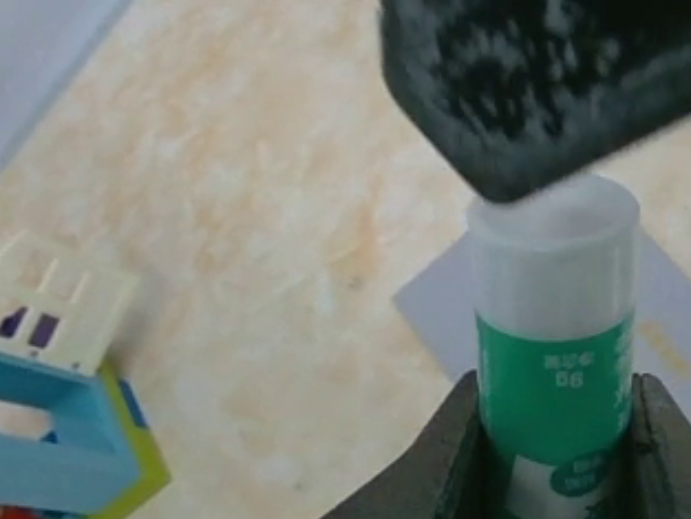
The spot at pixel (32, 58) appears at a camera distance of 26.0 inches.
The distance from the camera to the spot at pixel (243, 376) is 19.6 inches.
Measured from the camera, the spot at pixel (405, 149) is 19.6 inches away.
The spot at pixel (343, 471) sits 17.8 inches from the camera.
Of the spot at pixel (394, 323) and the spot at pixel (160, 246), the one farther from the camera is the spot at pixel (160, 246).
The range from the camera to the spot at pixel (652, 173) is 16.6 inches.
